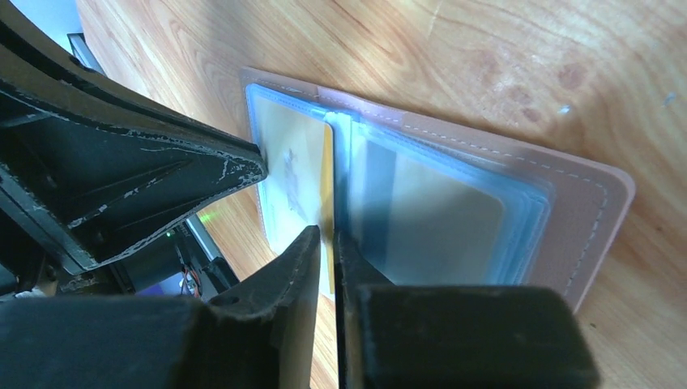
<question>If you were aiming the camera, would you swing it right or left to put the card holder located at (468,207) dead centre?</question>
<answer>Right</answer>
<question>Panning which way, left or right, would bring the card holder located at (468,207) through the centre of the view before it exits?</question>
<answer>Right</answer>
